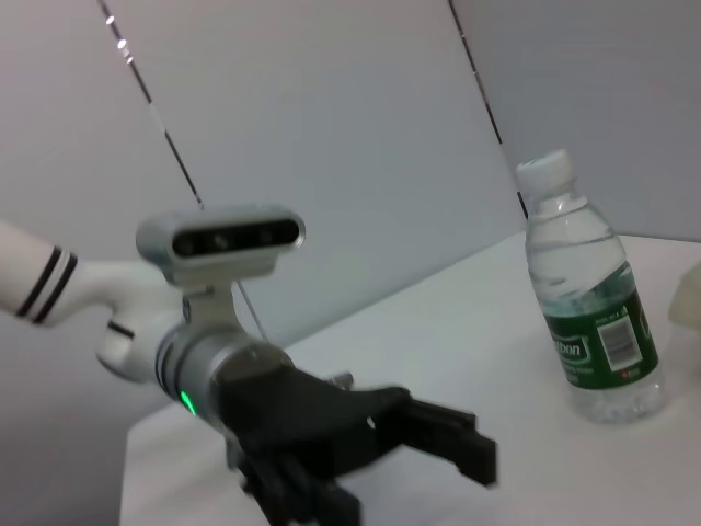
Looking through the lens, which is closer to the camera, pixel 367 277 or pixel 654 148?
pixel 654 148

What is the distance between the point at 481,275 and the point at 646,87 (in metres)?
0.294

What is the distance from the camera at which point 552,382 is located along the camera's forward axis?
515mm

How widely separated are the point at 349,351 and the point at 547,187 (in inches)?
15.75

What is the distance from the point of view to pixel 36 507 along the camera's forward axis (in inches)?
31.72

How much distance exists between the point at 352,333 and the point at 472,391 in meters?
0.274

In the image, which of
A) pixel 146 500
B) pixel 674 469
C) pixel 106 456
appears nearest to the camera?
pixel 674 469

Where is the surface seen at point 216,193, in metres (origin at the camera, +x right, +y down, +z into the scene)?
(-0.175, -0.087, 0.818)

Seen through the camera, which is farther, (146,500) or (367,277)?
(367,277)

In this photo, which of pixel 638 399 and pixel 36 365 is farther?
pixel 36 365

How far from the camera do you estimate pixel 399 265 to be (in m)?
0.897

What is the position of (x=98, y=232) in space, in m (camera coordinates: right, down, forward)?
(-0.303, -0.037, 0.779)

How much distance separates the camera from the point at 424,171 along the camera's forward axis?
88.6 cm

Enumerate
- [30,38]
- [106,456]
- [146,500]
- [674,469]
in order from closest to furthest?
[674,469], [146,500], [30,38], [106,456]

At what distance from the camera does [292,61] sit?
2.674ft

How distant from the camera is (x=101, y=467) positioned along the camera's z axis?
0.820m

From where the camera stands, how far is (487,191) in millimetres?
917

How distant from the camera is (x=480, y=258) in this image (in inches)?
35.31

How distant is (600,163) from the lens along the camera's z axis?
74.1cm

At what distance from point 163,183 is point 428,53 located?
1.233 ft

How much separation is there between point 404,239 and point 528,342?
0.326 meters

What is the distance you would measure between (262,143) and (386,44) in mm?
203

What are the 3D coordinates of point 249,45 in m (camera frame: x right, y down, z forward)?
(-0.130, -0.261, 0.797)
